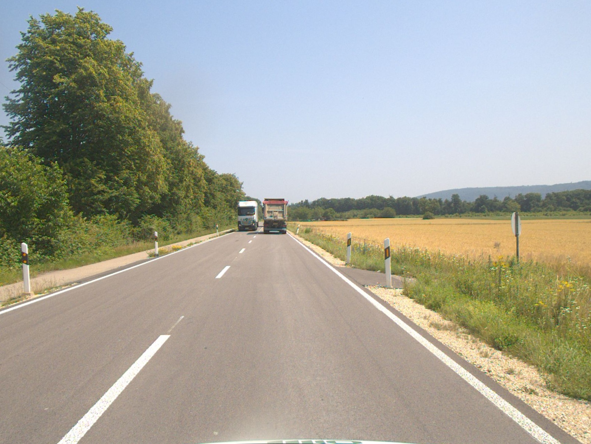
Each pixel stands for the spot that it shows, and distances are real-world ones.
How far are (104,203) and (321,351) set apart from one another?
3930 centimetres

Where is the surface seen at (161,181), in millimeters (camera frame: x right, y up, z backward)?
(-10922, 3163, -48427)

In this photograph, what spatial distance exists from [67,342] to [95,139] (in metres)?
37.3

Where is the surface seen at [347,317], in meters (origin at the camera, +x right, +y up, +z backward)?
(0.83, -1.46, -9.57)

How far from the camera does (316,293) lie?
40.9ft

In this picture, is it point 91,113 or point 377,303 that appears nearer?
point 377,303

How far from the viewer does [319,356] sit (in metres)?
6.66

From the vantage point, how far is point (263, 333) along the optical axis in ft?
26.6

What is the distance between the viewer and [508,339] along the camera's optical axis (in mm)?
7817

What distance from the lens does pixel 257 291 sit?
1292 cm

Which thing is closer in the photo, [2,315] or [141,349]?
[141,349]

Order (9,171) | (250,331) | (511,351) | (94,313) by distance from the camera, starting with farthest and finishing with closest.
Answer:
(9,171)
(94,313)
(250,331)
(511,351)

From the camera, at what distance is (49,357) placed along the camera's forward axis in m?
6.79

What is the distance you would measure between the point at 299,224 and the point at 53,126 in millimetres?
30551

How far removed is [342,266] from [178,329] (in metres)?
11.9

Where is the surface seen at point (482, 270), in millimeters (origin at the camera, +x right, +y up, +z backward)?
(4154, -1020, -13374)

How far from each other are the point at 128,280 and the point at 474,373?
11.7m

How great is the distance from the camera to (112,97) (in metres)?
43.6

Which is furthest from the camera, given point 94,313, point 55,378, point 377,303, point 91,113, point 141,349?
point 91,113

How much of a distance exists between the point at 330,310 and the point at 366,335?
7.06 feet

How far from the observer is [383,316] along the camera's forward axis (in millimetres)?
9577

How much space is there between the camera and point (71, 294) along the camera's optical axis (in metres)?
13.1

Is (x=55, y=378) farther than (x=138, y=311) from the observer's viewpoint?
No
